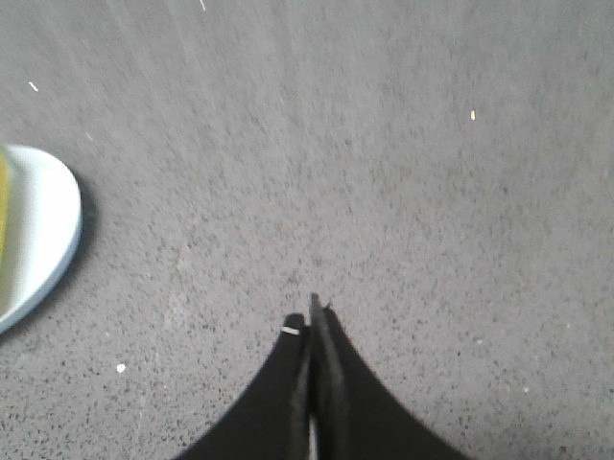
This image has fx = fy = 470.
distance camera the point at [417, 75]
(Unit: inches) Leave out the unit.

17.2

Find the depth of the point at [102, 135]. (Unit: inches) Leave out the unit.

17.0

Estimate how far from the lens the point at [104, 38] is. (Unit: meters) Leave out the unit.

0.528

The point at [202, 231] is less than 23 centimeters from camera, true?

No

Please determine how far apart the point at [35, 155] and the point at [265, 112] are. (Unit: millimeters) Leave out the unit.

195

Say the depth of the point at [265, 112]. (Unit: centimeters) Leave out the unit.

42.8

